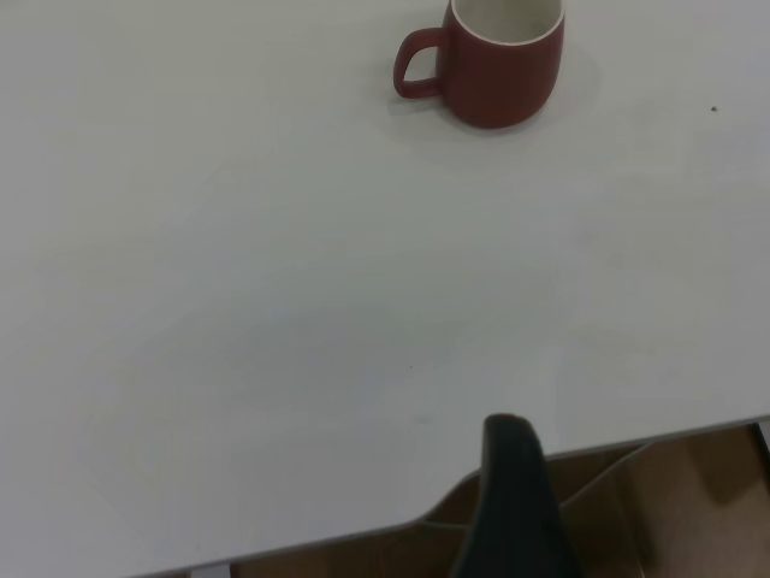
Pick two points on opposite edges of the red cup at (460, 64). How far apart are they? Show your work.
Actual span ≈ 11.9 cm
Endpoints: (395, 64), (558, 64)
Span in pixels = 558 - 395 = 163 px
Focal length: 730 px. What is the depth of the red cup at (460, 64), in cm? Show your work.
Depth = focal length · actual span / span in pixels = 730 · 11.9 / 163 = 53.3 cm
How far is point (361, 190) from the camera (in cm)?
55.3
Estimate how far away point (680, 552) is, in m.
1.19
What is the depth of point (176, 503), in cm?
45.2
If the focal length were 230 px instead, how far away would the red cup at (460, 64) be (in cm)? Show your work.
Depth = focal length · actual span / span in pixels = 230 · 11.9 / 163 = 16.8 cm
